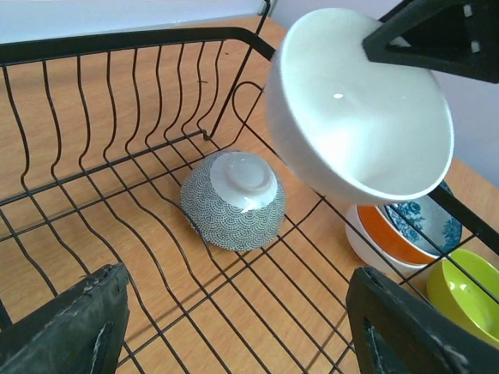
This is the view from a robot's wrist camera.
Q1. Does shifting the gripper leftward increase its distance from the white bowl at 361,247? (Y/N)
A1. Y

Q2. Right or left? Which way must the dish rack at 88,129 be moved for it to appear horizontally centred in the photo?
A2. right

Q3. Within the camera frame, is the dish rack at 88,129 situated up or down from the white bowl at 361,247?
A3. up

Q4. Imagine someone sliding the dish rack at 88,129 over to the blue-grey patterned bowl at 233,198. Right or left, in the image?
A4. right

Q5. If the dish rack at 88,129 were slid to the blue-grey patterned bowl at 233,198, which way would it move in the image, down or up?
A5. down

